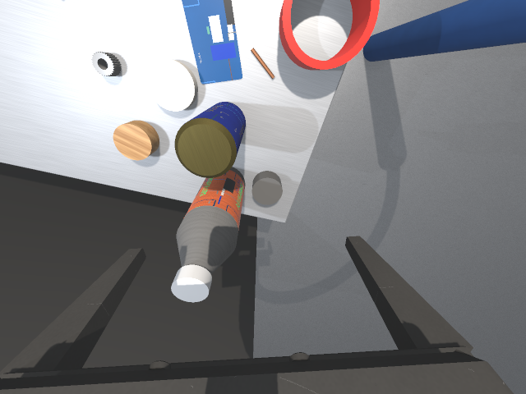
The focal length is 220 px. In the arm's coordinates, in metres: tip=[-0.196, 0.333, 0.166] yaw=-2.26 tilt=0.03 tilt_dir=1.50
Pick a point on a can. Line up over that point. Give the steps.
Can: at (211, 140)
Spot straight below the gripper: (255, 137)
Error right in the picture ≈ -0.032 m
Error up in the picture ≈ 0.032 m
Picture right, in the arm's axes = (cos(yaw), sin(yaw)) = (cos(-2.26), sin(-2.26)) = (-0.636, -0.772)
Picture up, in the arm's axes = (-sin(yaw), cos(yaw)) = (0.772, -0.636)
Move = error right × picture right + error up × picture up = -0.032 × (-0.636, -0.772) + 0.032 × (0.772, -0.636) = (0.045, 0.004) m
Goal = tip + move = (-0.196, 0.333) + (0.045, 0.004) = (-0.151, 0.337) m
Length of the move = √(0.045² + 0.004²) = 0.045 m
Already lined up (within 0.02 m)? 0.045 ≥ 0.02, so no
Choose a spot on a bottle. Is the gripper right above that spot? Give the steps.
Bottle: at (208, 234)
Spot straight below the gripper: (255, 137)
Error right in the picture ≈ -0.044 m
Error up in the picture ≈ -0.049 m
Picture right, in the arm's axes = (cos(yaw), sin(yaw)) = (cos(-2.26), sin(-2.26)) = (-0.636, -0.772)
Picture up, in the arm's axes = (-sin(yaw), cos(yaw)) = (0.772, -0.636)
Move = error right × picture right + error up × picture up = -0.044 × (-0.636, -0.772) + (-0.049) × (0.772, -0.636) = (-0.010, 0.065) m
Goal = tip + move = (-0.196, 0.333) + (-0.010, 0.065) = (-0.206, 0.398) m
Length of the move = √((-0.010)² + 0.065²) = 0.066 m
Lined up (within 0.02 m)? 0.066 ≥ 0.02, so no
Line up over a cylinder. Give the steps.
Cylinder: at (267, 188)
Spot straight below the gripper: (255, 137)
Error right in the picture ≈ 0.013 m
Error up in the picture ≈ -0.068 m
Picture right, in the arm's axes = (cos(yaw), sin(yaw)) = (cos(-2.26), sin(-2.26)) = (-0.636, -0.772)
Picture up, in the arm's axes = (-sin(yaw), cos(yaw)) = (0.772, -0.636)
Move = error right × picture right + error up × picture up = 0.013 × (-0.636, -0.772) + (-0.068) × (0.772, -0.636) = (-0.061, 0.033) m
Goal = tip + move = (-0.196, 0.333) + (-0.061, 0.033) = (-0.257, 0.366) m
Length of the move = √((-0.061)² + 0.033²) = 0.069 m
Already lined up (within 0.02 m)? 0.069 ≥ 0.02, so no
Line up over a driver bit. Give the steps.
Driver bit: at (262, 63)
Spot straight below the gripper: (255, 137)
Error right in the picture ≈ 0.014 m
Error up in the picture ≈ 0.090 m
Picture right, in the arm's axes = (cos(yaw), sin(yaw)) = (cos(-2.26), sin(-2.26)) = (-0.636, -0.772)
Picture up, in the arm's axes = (-sin(yaw), cos(yaw)) = (0.772, -0.636)
Move = error right × picture right + error up × picture up = 0.014 × (-0.636, -0.772) + 0.090 × (0.772, -0.636) = (0.061, -0.068) m
Goal = tip + move = (-0.196, 0.333) + (0.061, -0.068) = (-0.135, 0.265) m
Length of the move = √(0.061² + (-0.068)²) = 0.091 m
Already lined up (within 0.02 m)? 0.091 ≥ 0.02, so no
